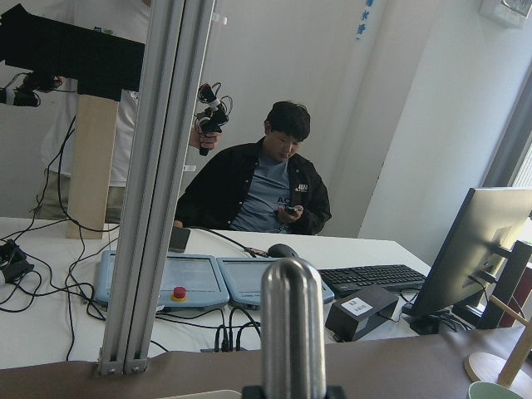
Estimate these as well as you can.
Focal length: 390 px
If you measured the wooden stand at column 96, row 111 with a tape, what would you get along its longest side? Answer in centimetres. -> 35.4
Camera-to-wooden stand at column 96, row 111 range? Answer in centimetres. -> 97.0
